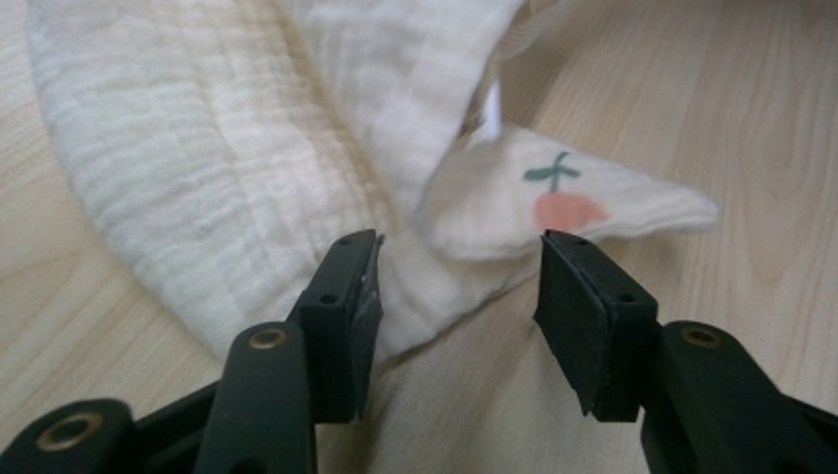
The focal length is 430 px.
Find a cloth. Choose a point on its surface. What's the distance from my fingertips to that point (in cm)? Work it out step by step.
Where the fingertips would meet: pixel (458, 261), depth ≈ 11.2 cm
Cloth: pixel (253, 119), depth ≈ 10.5 cm
Forward = object depth - fingertip depth = 10.5 - 11.2 = -0.7 cm
Right of the fingertips ≈ -5.1 cm
Down from the fingertips ≈ -3.6 cm
Straight-line distance = √(forward² + right² + down²) = √((-0.7)² + (-5.1)² + (-3.6)²) = 6.3 cm
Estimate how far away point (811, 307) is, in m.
0.124
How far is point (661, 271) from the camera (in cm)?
12.5
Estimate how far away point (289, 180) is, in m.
0.099
